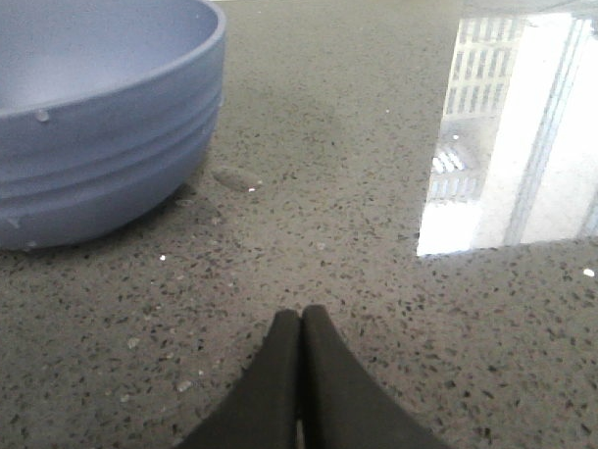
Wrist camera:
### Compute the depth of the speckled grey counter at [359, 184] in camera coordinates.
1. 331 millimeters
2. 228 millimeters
2. 228 millimeters

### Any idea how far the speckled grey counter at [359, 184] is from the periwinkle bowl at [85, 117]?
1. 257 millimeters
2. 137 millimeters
2. 137 millimeters

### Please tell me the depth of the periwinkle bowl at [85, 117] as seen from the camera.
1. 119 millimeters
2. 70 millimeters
1. 119 millimeters

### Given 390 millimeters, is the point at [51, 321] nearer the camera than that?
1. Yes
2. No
1. Yes

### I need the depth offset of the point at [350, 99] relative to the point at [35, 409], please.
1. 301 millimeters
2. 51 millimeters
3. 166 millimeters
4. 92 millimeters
3. 166 millimeters

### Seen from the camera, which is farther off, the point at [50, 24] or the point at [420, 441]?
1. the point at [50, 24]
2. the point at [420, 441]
1. the point at [50, 24]

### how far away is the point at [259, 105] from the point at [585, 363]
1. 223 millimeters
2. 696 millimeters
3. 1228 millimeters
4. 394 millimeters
1. 223 millimeters

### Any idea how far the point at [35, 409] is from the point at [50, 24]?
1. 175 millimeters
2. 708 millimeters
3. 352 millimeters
1. 175 millimeters

